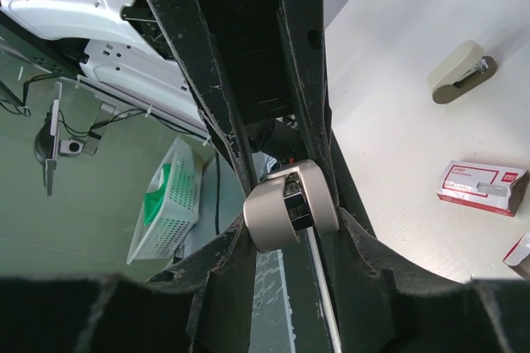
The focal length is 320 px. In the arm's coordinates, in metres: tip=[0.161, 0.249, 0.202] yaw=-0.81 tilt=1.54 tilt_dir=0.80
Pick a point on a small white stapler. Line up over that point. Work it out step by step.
Small white stapler: pixel (467, 68)
Going straight down, the gripper lands at: (296, 213)
Gap right in the picture ≈ 0.061 m
Gap up in the picture ≈ 0.199 m
Picture right, in the arm's axes = (cos(yaw), sin(yaw)) = (cos(-0.81), sin(-0.81)) = (0.689, -0.724)
Picture up, in the arm's axes = (-sin(yaw), cos(yaw)) = (0.724, 0.689)
Move = gap right · picture right + gap up · picture up = 0.061 · (0.689, -0.724) + 0.199 · (0.724, 0.689) = (0.186, 0.093) m
Target = tip + move = (0.161, 0.249) + (0.186, 0.093) = (0.347, 0.342) m
Distance to move = √(0.186² + 0.093²) = 0.208 m
Lined up before the move (within 0.02 m)? 0.208 ≥ 0.02, so no
